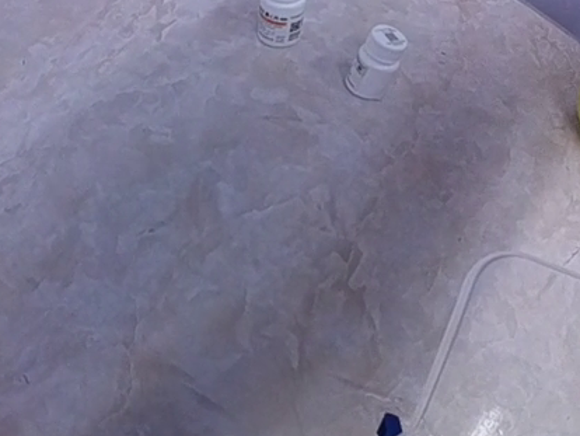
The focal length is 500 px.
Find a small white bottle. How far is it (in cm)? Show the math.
Location: (371, 75)
Opposite edges: (357, 52), (395, 71)
Apparent size = sqrt((395 - 357)^2 + (71 - 52)^2) = 42 px
Physical size ≈ 2.8 cm
Depth = focal length * physical size / apparent size = 500 * 2.8 / 42 = 33.3 cm
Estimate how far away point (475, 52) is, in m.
0.38
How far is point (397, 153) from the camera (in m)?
0.32
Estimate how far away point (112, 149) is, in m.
0.30
